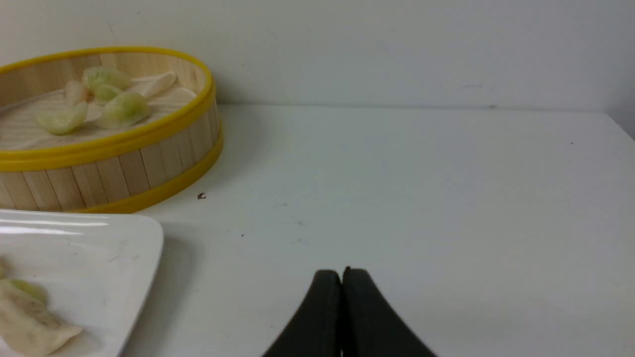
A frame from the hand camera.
Find the distance between the plate and the camera. Answer "none" if you can't see it.
=> 336 mm
What's the z-distance of the spot at (48, 236) from the camera?
=> 349 mm
distance from camera to the spot at (463, 291)?
=> 311 mm
